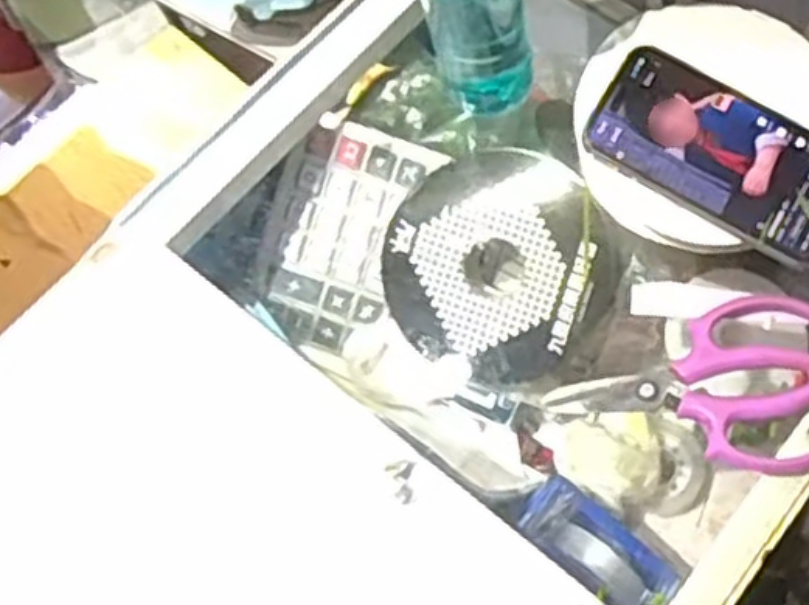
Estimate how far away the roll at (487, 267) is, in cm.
63.9
